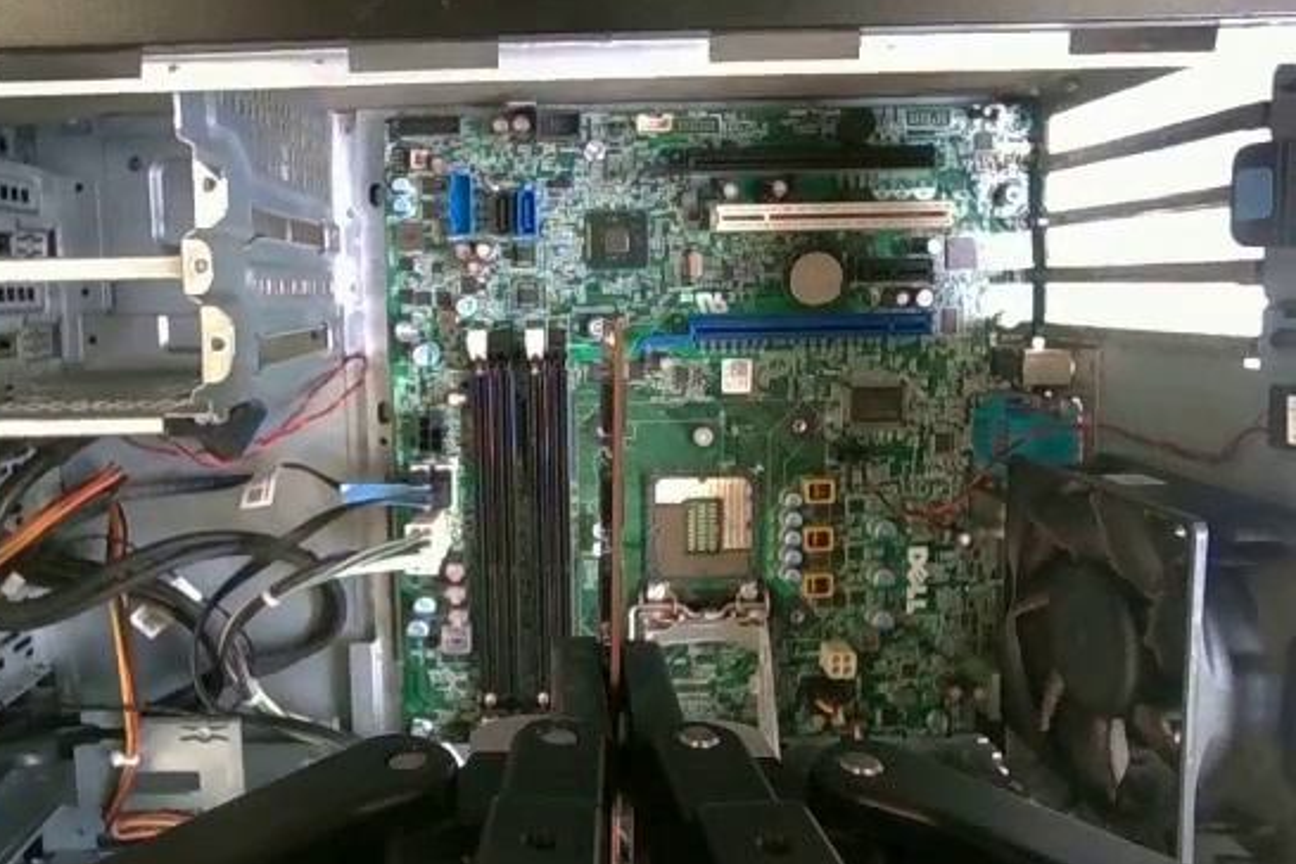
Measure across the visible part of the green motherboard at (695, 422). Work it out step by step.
Real span: about 23.7 cm
Endpoints: (397, 422), (1024, 422)
Apparent span = 1024 - 397 = 627 px
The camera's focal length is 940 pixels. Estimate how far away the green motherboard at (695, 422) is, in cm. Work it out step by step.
Depth = focal length * real span / apparent span = 940 * 23.7 / 627 = 35.5 cm
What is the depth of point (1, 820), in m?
0.314
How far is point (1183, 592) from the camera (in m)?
0.224
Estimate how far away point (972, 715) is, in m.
0.368
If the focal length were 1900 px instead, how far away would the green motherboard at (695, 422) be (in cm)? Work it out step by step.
Depth = focal length * real span / apparent span = 1900 * 23.7 / 627 = 71.8 cm
